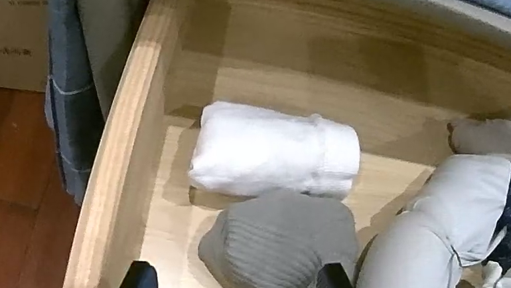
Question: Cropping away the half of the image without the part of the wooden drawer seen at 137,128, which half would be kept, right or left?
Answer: left

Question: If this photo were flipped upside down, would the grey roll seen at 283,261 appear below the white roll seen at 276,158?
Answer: no

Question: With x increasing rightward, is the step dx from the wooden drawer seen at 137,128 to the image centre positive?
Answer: yes

